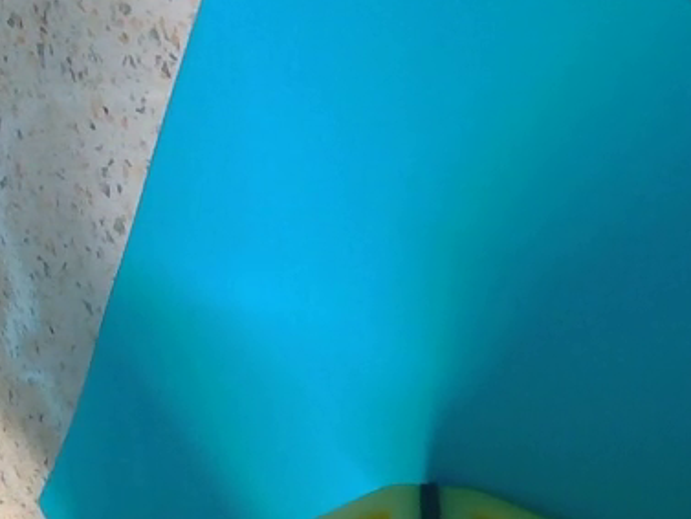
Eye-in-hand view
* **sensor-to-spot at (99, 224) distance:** 140 mm
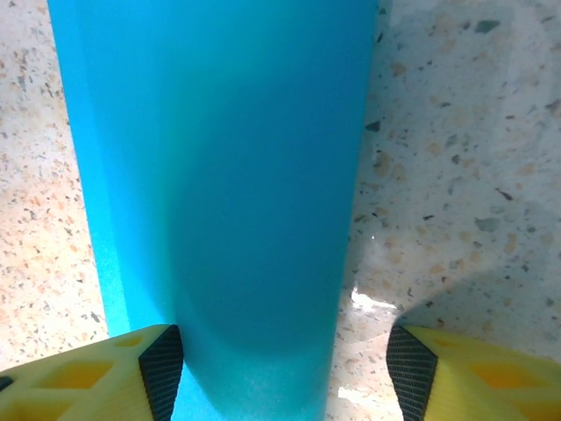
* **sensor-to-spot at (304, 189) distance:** 83 mm
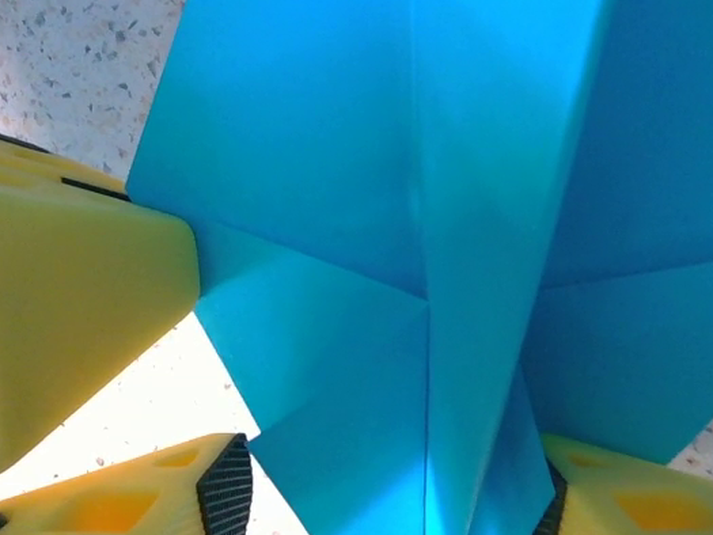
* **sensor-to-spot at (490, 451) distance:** 81 mm
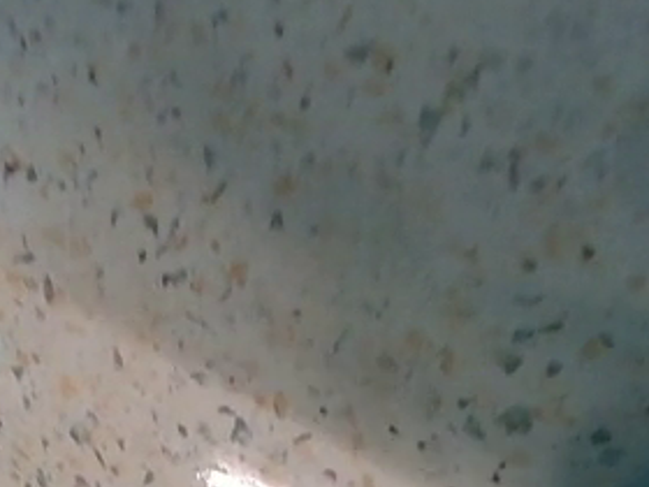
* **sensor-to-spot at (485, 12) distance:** 105 mm
